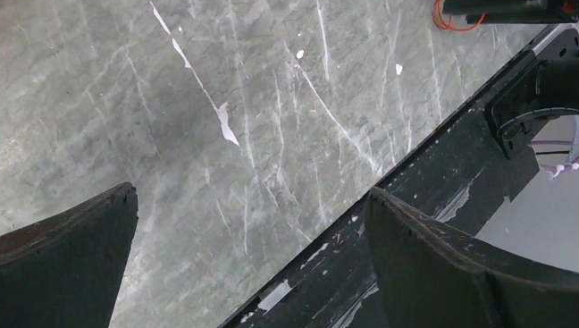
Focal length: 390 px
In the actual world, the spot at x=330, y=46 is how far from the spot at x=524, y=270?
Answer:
around 27.3 cm
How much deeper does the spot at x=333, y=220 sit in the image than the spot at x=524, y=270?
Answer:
around 25.6 cm
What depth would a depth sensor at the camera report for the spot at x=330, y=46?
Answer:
around 32.1 cm
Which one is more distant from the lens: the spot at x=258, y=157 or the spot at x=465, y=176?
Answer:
the spot at x=465, y=176
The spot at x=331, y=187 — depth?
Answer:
around 32.9 cm
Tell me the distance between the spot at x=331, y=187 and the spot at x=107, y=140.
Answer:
around 17.9 cm
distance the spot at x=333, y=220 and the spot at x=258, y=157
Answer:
around 8.9 cm
